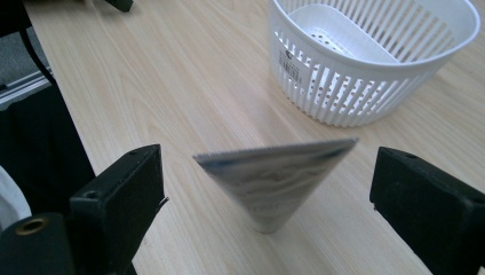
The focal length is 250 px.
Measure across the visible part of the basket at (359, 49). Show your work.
Physical size ≈ 13.4 cm
Opposite edges: (271, 63), (444, 63)
Size in pixels = 444 − 271 = 173 px
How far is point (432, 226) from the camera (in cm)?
6.8
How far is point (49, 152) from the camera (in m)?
0.34
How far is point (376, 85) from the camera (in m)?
0.18
